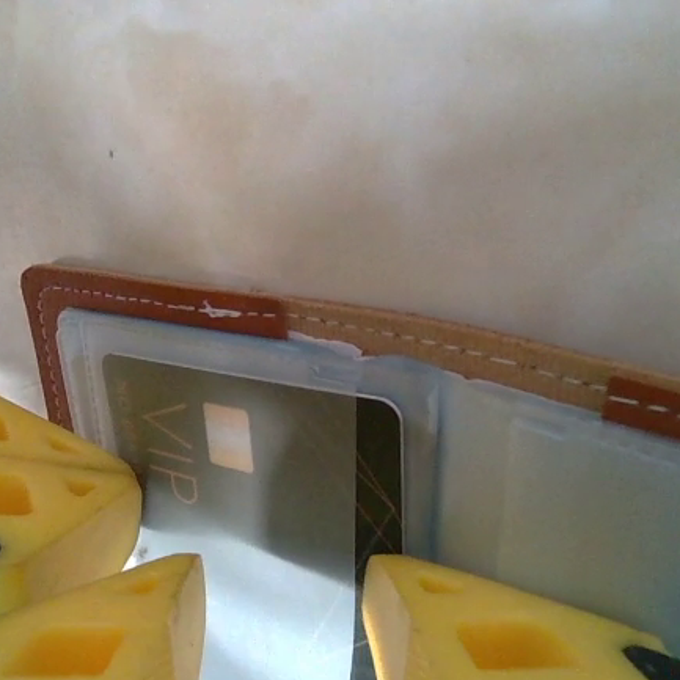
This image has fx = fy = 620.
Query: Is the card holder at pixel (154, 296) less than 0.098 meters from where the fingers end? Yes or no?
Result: Yes
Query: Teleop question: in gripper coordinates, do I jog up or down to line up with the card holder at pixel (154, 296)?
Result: Up
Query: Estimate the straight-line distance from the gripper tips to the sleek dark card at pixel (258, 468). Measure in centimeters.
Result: 2 centimeters
